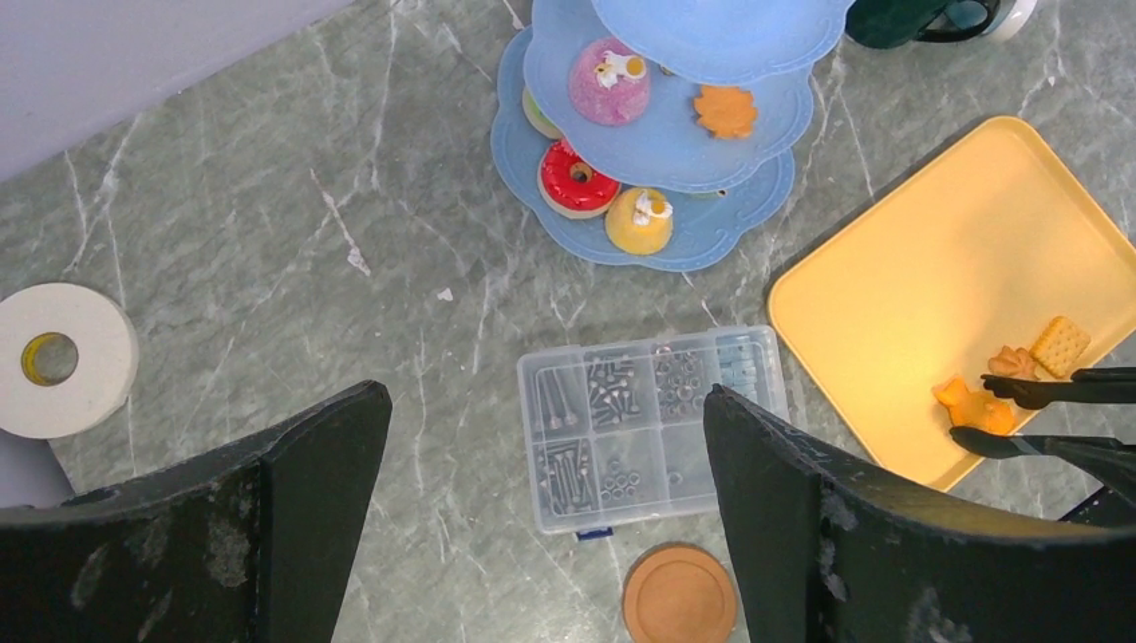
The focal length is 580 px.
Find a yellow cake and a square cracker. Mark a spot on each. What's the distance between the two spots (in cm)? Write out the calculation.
Yellow cake: at (639, 223), depth ≈ 45.4 cm
Square cracker: at (1058, 344), depth ≈ 49.4 cm
Difference across the image ≈ 38.1 cm
Depth difference = 49.4 - 45.4 = 4.0 cm
Total distance = sqrt(difference across the image^2 + depth difference^2) = sqrt(38.1^2 + 4.0^2) = 38.3 cm
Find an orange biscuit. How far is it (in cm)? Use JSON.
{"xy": [971, 405], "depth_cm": 48.3}
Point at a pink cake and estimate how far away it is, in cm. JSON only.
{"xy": [610, 83], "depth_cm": 36.4}
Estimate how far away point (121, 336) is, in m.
0.452
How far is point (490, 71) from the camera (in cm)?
50.6
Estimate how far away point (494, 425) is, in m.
0.469
